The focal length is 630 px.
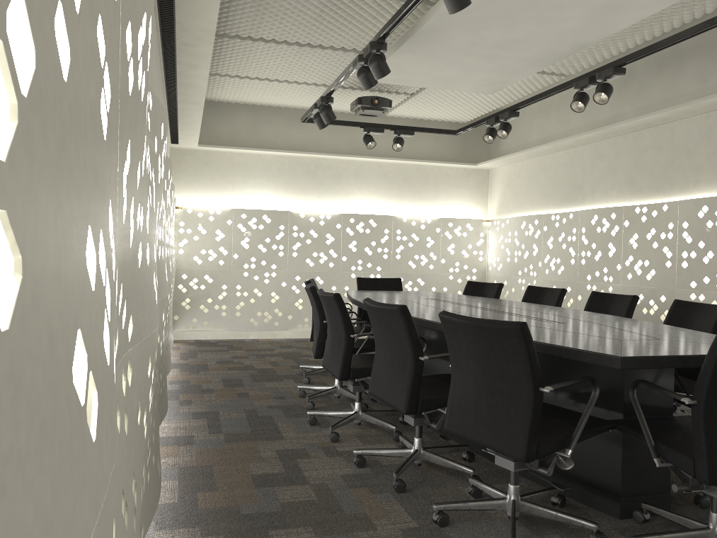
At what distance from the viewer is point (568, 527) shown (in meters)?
2.23

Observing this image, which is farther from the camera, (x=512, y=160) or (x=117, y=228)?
(x=512, y=160)

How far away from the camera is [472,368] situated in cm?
218

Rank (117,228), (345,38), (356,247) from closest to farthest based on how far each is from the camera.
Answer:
1. (117,228)
2. (345,38)
3. (356,247)

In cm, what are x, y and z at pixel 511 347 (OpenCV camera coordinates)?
(49, 25, 200)

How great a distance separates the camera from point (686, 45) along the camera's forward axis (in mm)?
4636

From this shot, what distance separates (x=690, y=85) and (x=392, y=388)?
3.53 meters

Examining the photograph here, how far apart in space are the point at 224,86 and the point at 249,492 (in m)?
4.30

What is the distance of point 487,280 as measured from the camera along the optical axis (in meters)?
7.44

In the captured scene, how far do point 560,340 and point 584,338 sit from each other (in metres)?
0.16

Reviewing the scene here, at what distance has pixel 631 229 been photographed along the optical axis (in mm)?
5086

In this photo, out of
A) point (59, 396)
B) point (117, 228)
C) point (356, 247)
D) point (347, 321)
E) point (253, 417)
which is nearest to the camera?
point (59, 396)

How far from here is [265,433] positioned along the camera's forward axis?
330cm

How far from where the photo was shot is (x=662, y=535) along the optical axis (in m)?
2.00

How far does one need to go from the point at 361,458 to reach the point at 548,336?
3.30ft

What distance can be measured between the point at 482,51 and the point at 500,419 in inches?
93.5

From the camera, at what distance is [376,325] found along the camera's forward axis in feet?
9.12

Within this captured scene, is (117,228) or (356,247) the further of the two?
(356,247)

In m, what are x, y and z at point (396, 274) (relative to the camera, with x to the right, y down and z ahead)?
(0.43, 0.06, 7.15)

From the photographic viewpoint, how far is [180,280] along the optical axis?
6.52 m

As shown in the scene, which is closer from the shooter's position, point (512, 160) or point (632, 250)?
point (632, 250)

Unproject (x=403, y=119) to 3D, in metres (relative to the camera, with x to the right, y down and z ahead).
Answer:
(0.52, -1.73, 7.28)

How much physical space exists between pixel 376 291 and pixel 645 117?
2.42 meters
